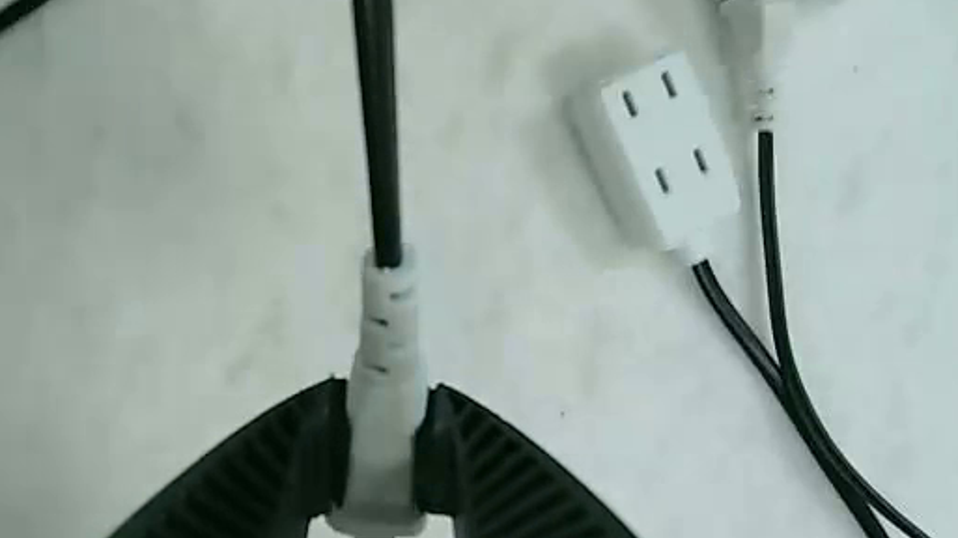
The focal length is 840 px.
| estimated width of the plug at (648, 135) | 0.033 m |
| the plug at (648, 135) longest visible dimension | 0.057 m |
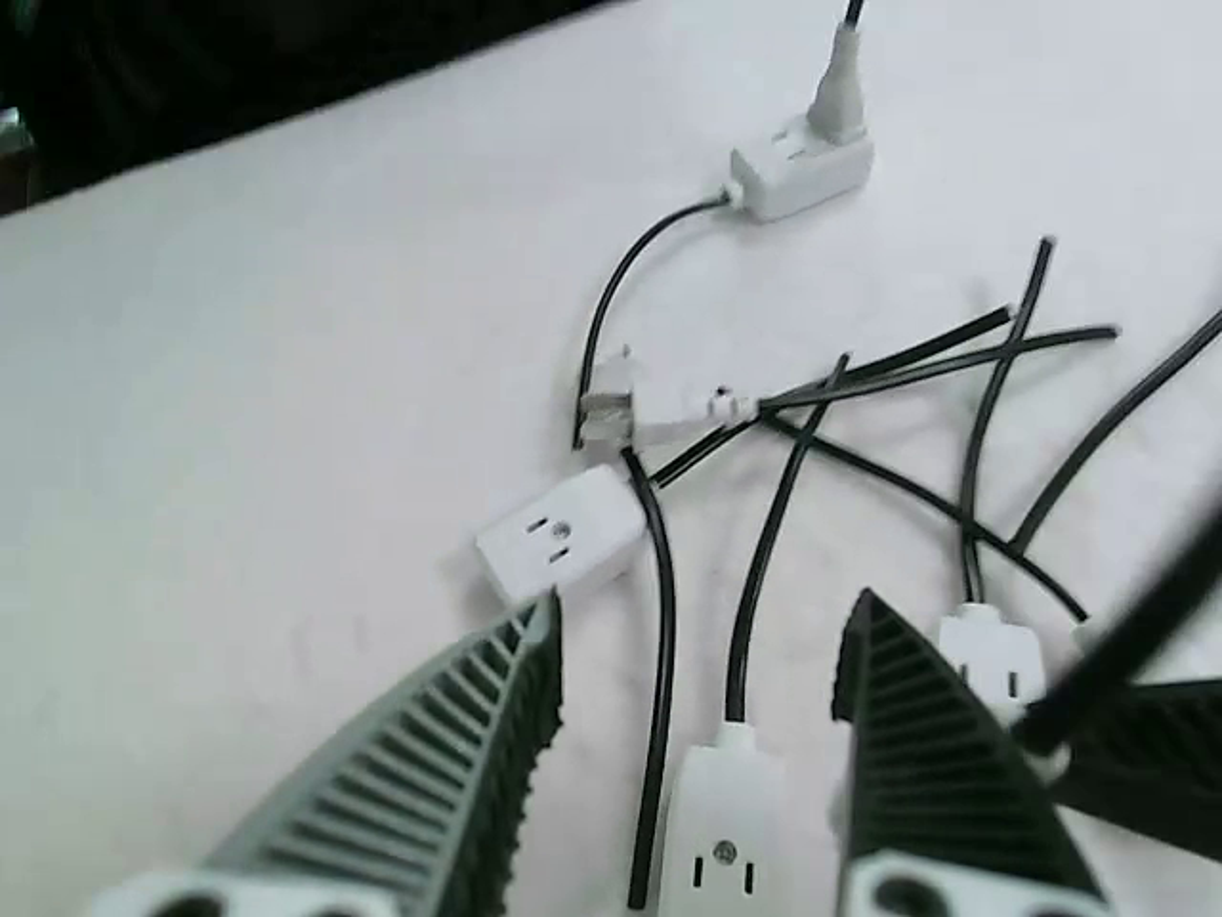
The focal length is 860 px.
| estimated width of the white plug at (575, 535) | 0.031 m |
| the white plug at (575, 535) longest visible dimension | 0.047 m |
